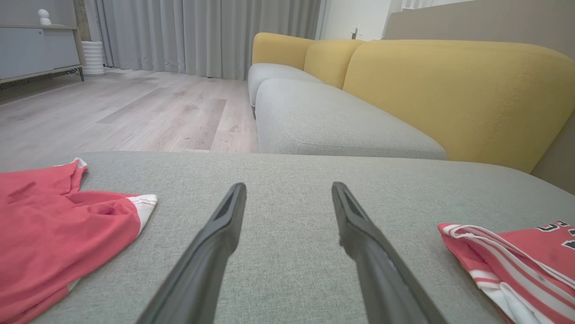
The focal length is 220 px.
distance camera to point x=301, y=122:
26.5 in
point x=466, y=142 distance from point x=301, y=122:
21.1 in
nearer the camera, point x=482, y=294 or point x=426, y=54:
point x=482, y=294
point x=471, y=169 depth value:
18.1 in
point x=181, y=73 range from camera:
126.9 in
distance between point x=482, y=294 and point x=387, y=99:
41.7 in
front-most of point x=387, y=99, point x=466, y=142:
point x=466, y=142
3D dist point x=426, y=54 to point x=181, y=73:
130.8 in
